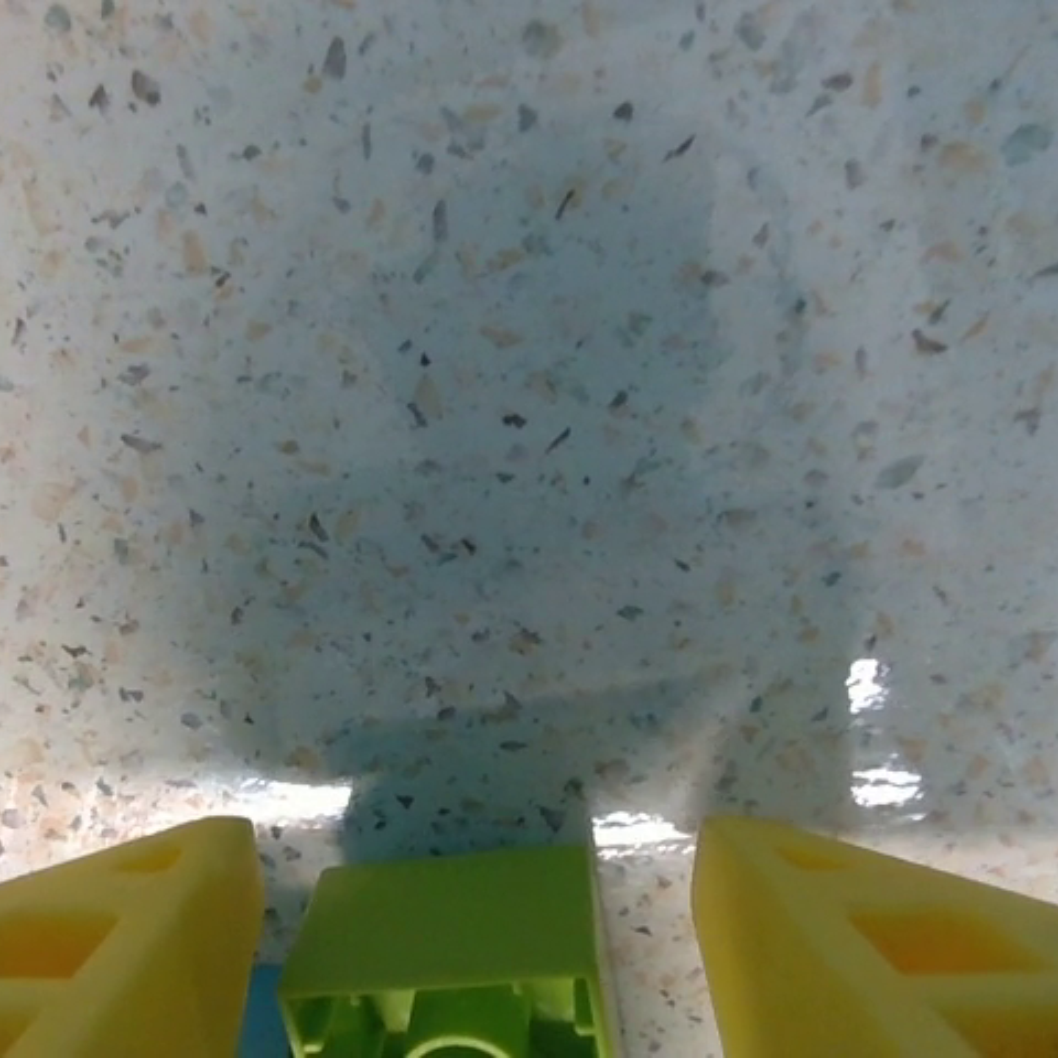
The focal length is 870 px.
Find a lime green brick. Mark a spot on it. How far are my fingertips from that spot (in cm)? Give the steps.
Where the fingertips would meet: at (474, 858), depth ≈ 9.3 cm
Lime green brick: at (446, 948), depth ≈ 8.6 cm
Forward = object depth − fingertip depth = 8.6 − 9.3 = -0.7 cm
Right of the fingertips ≈ -0.3 cm
Down from the fingertips ≈ 0.7 cm
Total distance = √(forward² + right² + down²) = √((-0.7)² + (-0.3)² + 0.7²) = 1.0 cm
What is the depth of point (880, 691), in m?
0.093
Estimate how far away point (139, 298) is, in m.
0.089
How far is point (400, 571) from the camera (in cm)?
9.4
